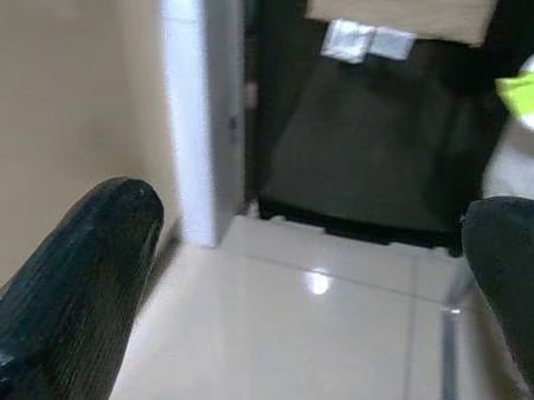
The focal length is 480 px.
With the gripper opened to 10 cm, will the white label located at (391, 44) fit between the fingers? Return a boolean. True
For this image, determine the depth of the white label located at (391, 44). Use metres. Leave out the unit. 0.849
